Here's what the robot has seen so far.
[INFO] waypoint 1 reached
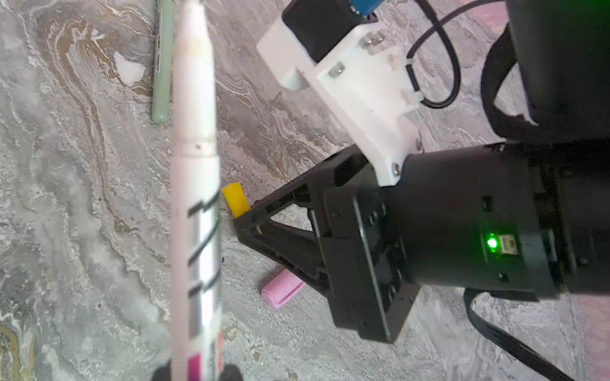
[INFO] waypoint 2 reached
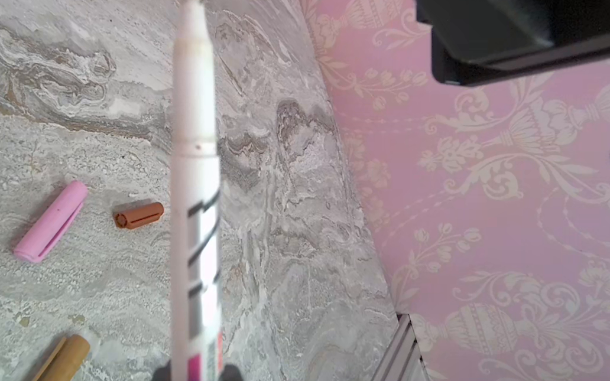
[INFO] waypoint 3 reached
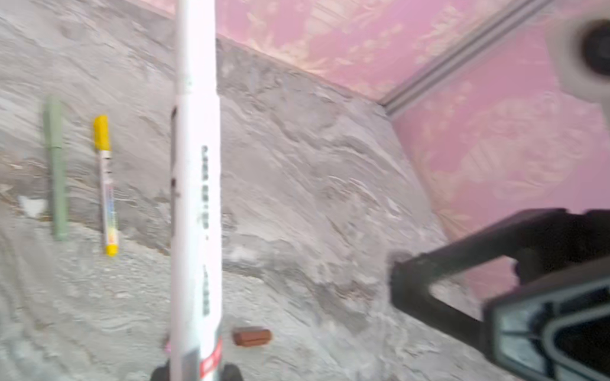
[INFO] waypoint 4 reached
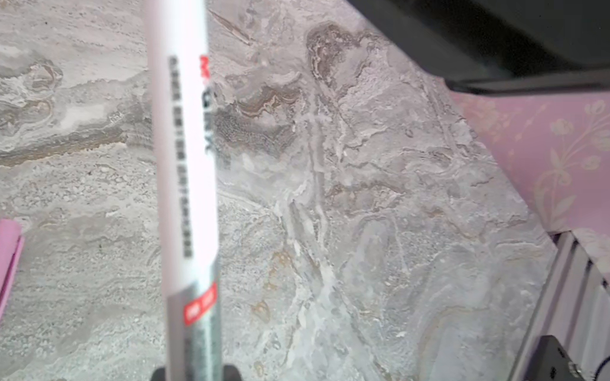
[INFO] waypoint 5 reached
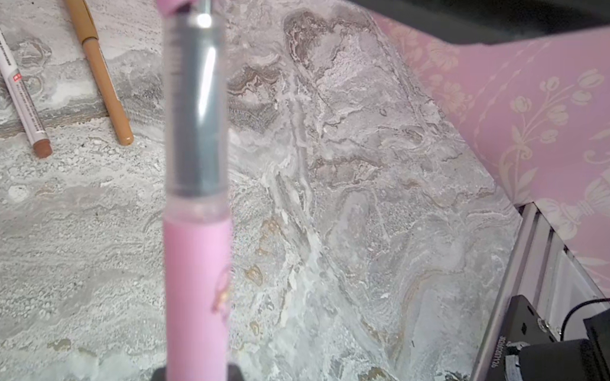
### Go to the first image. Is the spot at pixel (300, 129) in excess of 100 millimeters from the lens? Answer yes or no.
Yes

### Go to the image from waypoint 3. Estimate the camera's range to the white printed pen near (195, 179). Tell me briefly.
Roughly 77 millimeters.

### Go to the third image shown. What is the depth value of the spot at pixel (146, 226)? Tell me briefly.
Its depth is about 366 millimeters.

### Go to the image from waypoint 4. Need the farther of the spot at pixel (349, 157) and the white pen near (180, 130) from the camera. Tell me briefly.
The spot at pixel (349, 157) sits farther back.

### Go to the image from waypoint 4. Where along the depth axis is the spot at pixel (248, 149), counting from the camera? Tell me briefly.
Somewhere near 334 millimeters.

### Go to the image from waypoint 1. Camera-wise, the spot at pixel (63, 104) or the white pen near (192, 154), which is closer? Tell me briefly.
Should be the white pen near (192, 154).

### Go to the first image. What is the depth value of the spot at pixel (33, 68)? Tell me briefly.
Roughly 180 millimeters.

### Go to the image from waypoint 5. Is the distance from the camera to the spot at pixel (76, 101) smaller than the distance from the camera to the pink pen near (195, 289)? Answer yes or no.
No

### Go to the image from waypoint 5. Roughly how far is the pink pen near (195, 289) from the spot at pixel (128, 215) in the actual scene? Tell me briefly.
The distance is about 202 millimeters.

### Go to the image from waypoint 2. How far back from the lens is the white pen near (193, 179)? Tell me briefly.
The white pen near (193, 179) sits about 75 millimeters away.

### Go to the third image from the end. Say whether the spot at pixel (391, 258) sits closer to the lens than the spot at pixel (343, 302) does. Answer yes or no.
No

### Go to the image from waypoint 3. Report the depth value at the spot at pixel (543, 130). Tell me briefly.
The spot at pixel (543, 130) sits about 824 millimeters away.

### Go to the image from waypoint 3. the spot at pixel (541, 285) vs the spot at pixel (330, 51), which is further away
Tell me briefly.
The spot at pixel (330, 51) is more distant.

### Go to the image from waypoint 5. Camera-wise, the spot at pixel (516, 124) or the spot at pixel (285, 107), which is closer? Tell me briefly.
The spot at pixel (285, 107) is closer.

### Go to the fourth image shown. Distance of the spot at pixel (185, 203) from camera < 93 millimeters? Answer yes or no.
Yes

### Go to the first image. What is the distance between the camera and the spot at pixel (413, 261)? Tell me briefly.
191 millimeters, roughly.

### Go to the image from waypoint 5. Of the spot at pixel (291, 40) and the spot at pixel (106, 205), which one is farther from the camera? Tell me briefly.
The spot at pixel (291, 40) is deeper.

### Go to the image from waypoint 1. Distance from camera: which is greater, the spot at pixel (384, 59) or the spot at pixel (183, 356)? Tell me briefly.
The farther one is the spot at pixel (384, 59).

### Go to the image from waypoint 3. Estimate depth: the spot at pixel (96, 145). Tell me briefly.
Roughly 360 millimeters.

